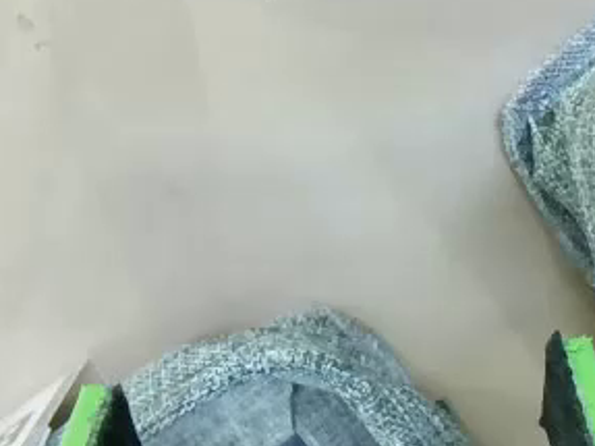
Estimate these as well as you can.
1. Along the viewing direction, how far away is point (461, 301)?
24.2 cm
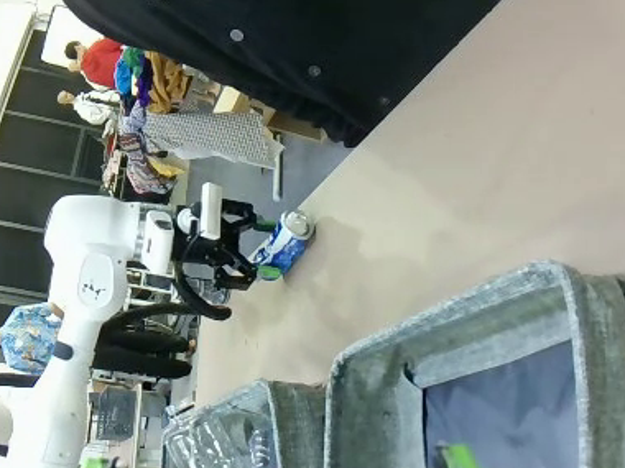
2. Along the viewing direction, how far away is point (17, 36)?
617.1 cm
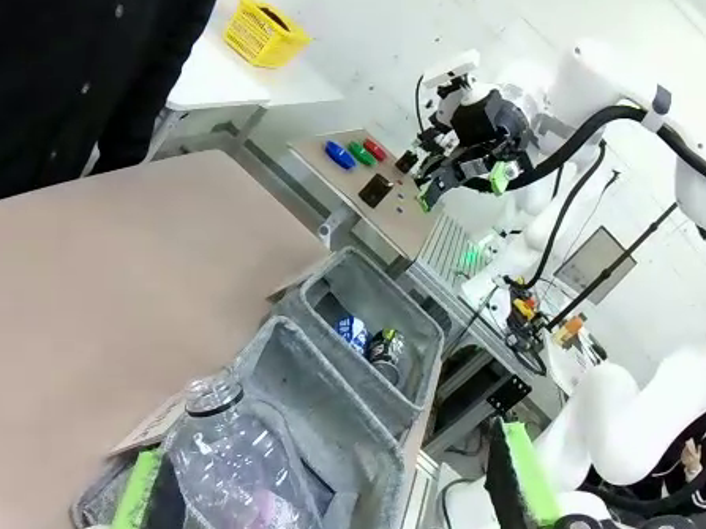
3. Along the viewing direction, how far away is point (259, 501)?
35.6 cm
